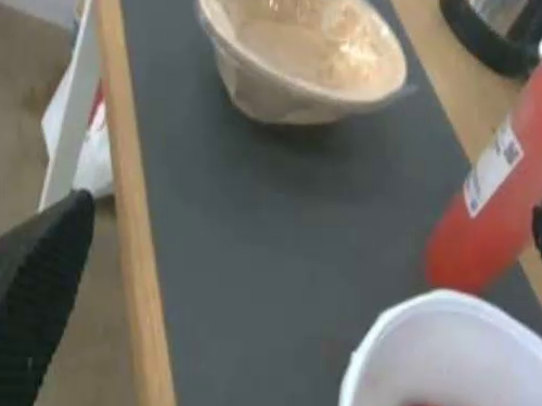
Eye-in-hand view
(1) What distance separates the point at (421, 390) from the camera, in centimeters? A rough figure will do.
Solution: ~36 cm
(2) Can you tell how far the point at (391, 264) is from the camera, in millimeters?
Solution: ~464 mm
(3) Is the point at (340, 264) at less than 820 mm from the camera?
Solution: Yes
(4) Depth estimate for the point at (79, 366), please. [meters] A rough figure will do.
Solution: ~1.10 m
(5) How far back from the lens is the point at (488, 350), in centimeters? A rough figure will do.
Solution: ~35 cm
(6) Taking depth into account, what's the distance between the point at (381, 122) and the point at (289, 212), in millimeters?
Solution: ~185 mm
